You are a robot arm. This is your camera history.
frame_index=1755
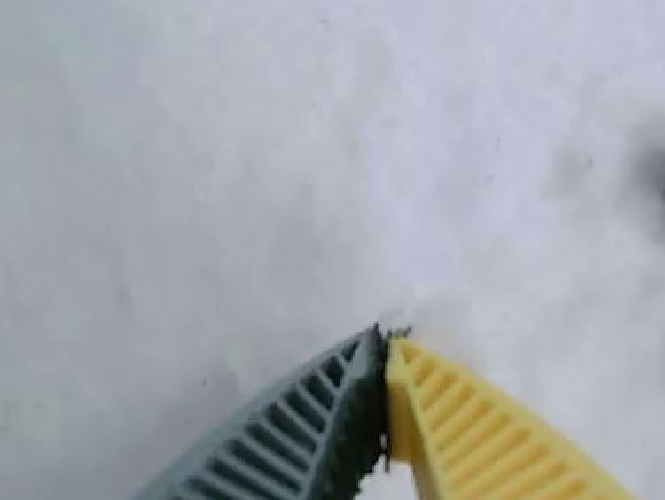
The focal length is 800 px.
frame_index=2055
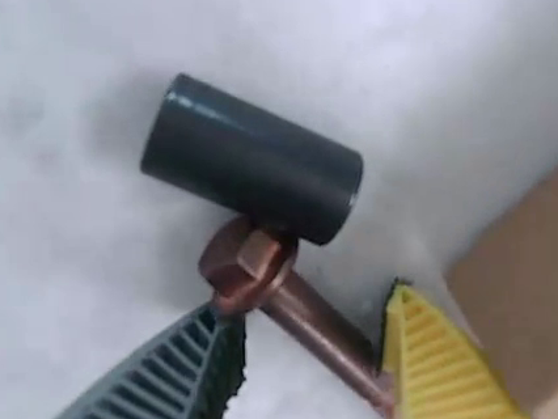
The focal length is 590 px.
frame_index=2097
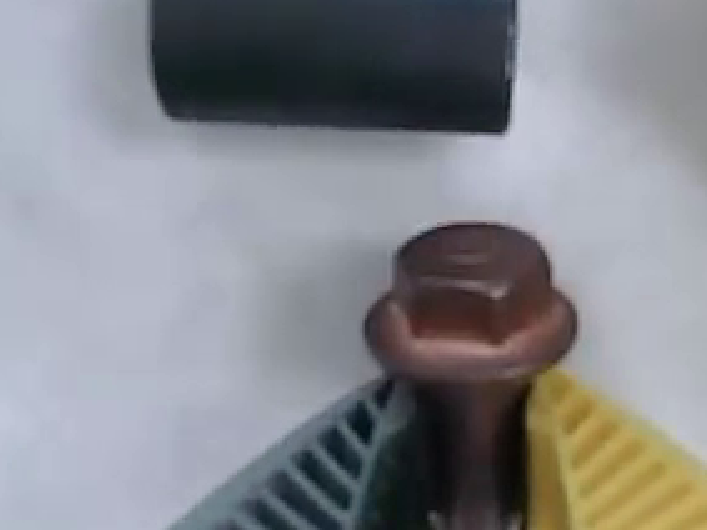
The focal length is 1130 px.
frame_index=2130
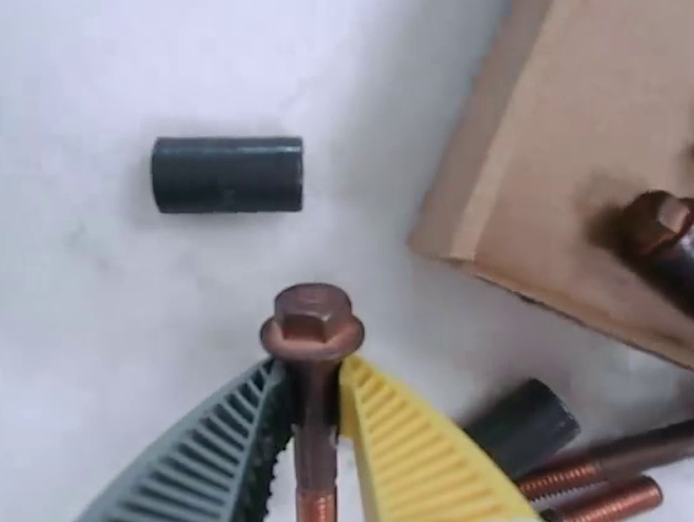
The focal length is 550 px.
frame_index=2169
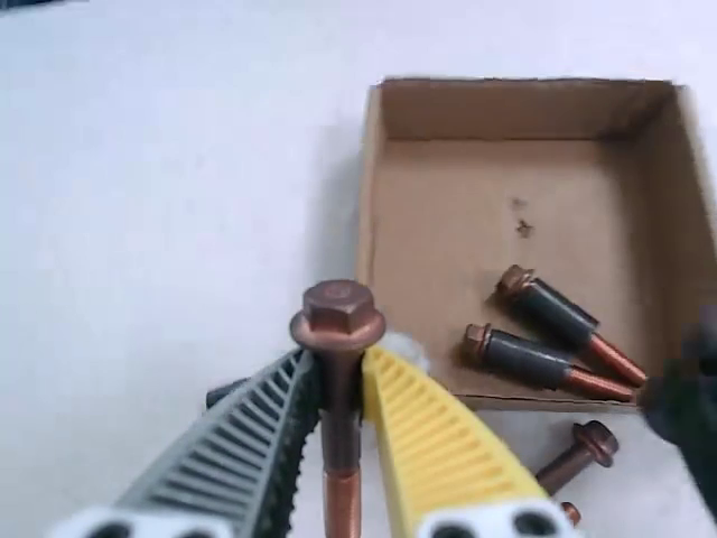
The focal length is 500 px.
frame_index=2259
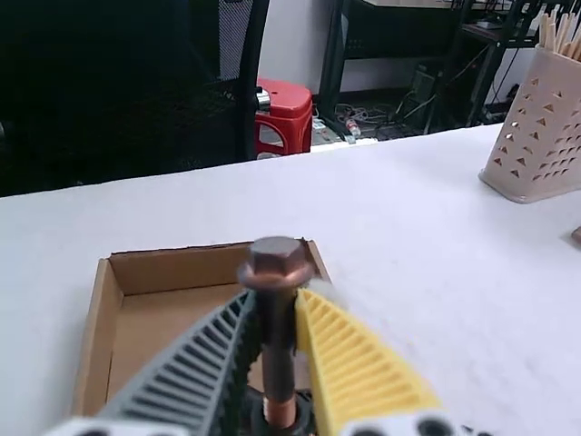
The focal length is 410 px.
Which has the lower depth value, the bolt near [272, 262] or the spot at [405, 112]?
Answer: The bolt near [272, 262]
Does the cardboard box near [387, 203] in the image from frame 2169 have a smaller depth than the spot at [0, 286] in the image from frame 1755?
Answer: No
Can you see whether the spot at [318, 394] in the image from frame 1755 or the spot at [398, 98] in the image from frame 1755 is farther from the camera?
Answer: The spot at [398, 98] in the image from frame 1755
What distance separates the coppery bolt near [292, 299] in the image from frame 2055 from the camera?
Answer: 0.117 m
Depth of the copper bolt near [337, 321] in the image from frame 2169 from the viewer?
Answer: 0.109 m
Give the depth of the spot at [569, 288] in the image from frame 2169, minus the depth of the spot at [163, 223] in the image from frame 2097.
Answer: 0.114 m
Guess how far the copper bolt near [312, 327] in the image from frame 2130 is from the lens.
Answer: 0.112 m
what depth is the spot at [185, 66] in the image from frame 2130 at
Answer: 0.143 m
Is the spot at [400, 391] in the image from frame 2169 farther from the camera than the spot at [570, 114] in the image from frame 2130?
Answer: No
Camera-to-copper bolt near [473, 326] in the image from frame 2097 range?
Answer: 0.110 m
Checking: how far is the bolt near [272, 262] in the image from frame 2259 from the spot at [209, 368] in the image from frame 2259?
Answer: 0.030 m
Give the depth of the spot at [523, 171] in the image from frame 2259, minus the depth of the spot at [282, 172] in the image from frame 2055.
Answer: 0.343 m
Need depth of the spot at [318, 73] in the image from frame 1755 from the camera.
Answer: 0.176 m
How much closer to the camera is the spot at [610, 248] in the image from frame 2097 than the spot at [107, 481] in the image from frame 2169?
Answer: 0.098 m
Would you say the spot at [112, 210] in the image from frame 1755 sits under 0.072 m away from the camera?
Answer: No
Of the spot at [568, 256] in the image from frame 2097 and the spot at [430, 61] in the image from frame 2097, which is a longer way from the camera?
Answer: The spot at [568, 256] in the image from frame 2097
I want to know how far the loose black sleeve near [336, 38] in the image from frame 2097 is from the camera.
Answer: 0.108 m
